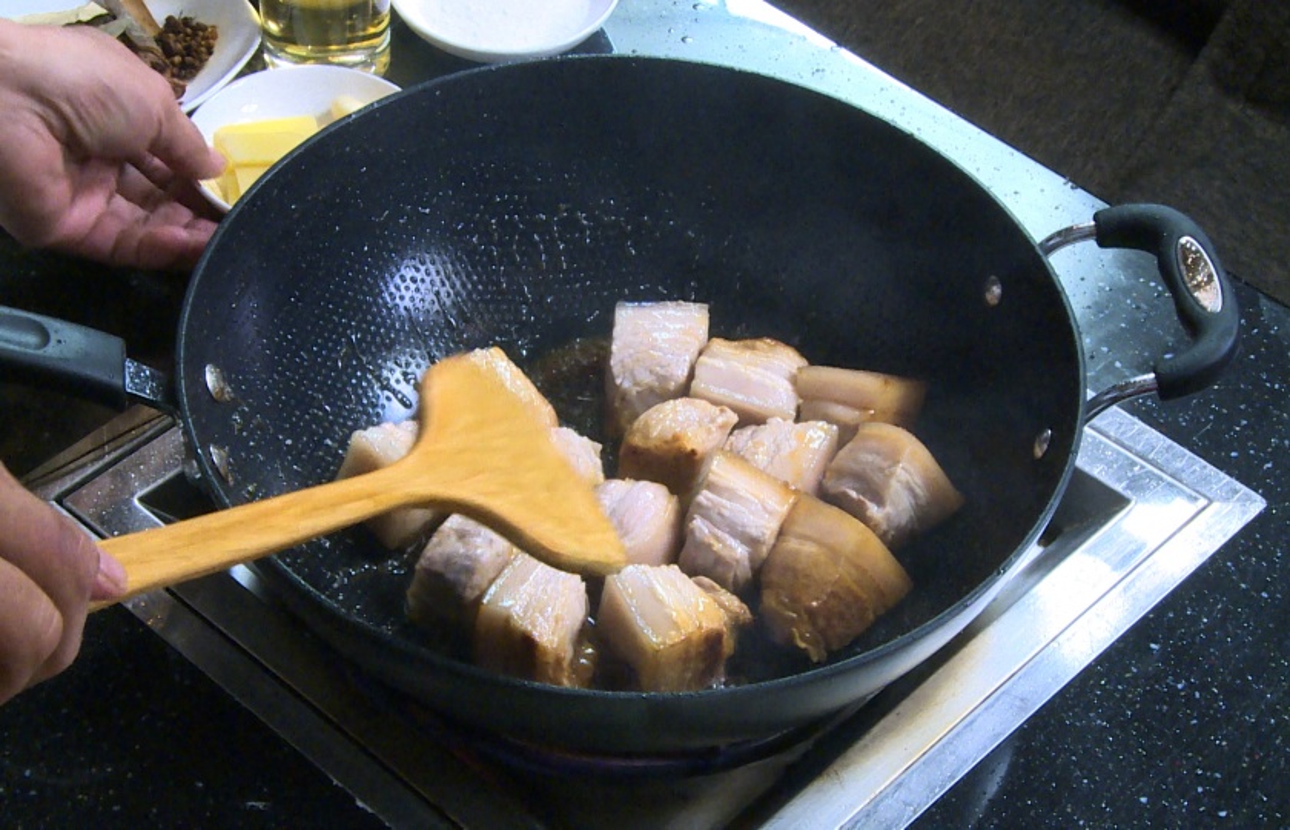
<question>how far away is the small white dish at (284, 100) from the camera in this shot
Options: 27.3 inches | 51.1 inches</question>
<answer>27.3 inches</answer>
<question>Give the depth of the seared pork piece at (826, 580) relative to the camera.
Options: 20.9 inches | 6.9 inches | 12.0 inches</question>
<answer>20.9 inches</answer>
<question>Estimate the true distance between the spot at (340, 363) and the wooden spatula handle at (249, 532).
Options: 1.9 inches | 14.1 inches | 7.2 inches | 3.7 inches</question>
<answer>7.2 inches</answer>
<question>How far is the wooden spatula handle at (249, 532) from me, looking through this camera?
Options: 6.0 inches | 17.2 inches | 10.2 inches</question>
<answer>17.2 inches</answer>
<question>Answer this for the image: the wok interior closer to the camera than the wooden spatula?
Options: No | Yes</question>
<answer>No</answer>
